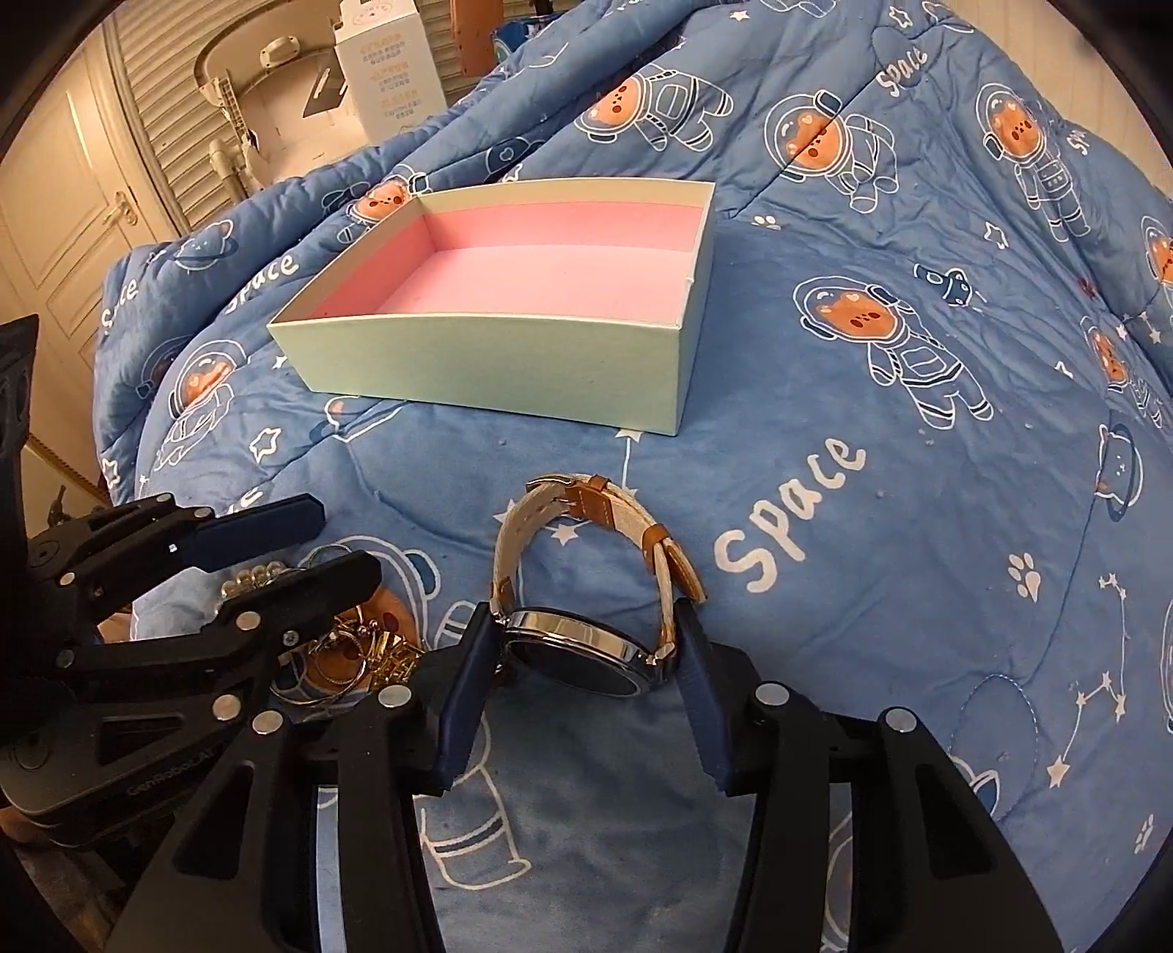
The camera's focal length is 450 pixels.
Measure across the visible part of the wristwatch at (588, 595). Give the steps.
Actual span ≈ 5.6 cm
Endpoints: (552, 678), (632, 495)
Span in the image = √((632 - 552)² + (678 - 495)²) = 200 px
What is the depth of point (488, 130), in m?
0.258
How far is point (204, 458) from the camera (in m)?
0.187
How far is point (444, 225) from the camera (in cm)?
26.2
